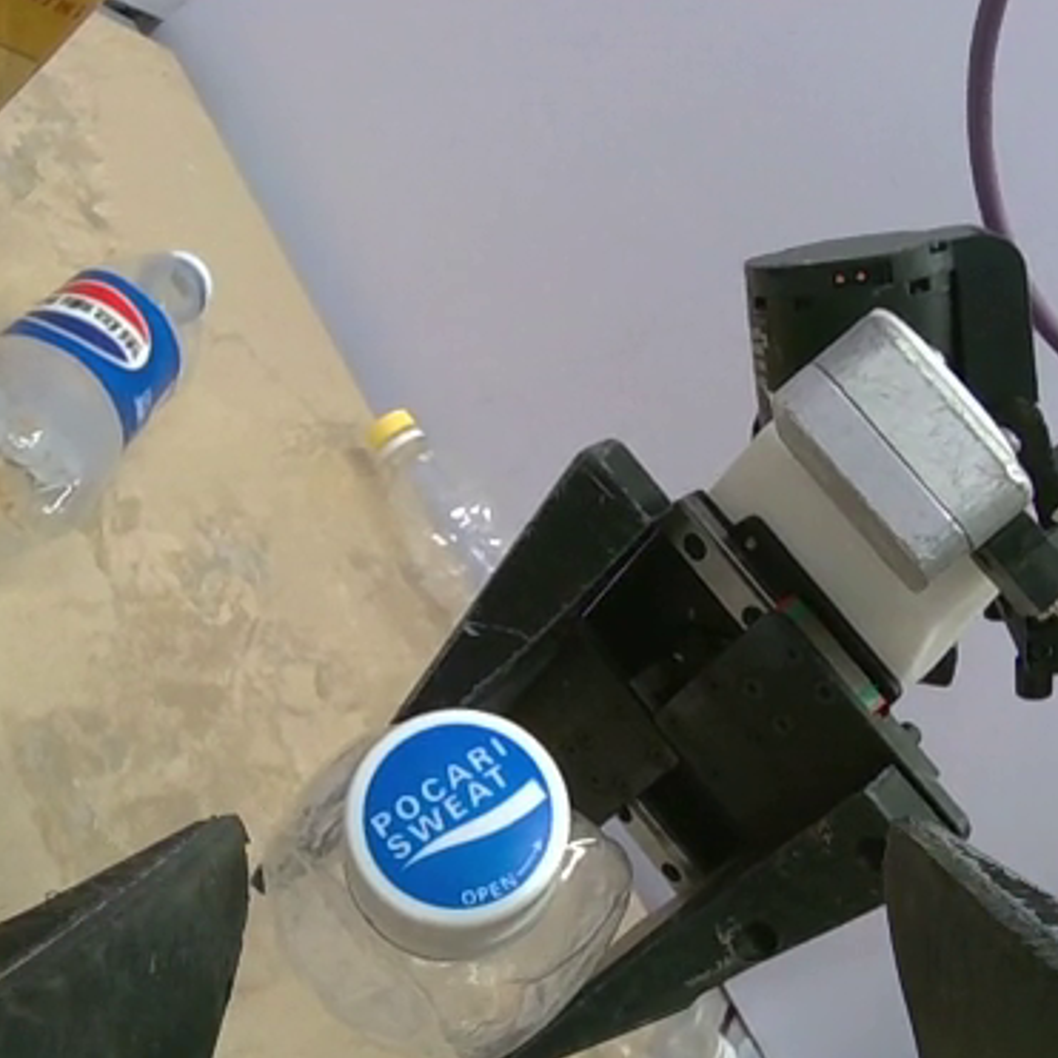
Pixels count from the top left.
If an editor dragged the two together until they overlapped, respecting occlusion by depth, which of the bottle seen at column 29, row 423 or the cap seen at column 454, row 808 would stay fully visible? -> the cap
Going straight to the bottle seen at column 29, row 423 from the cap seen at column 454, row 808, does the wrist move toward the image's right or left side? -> left
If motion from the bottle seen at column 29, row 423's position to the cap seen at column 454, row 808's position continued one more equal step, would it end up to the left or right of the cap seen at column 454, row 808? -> right
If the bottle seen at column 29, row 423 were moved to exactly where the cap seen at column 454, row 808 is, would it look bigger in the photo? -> yes
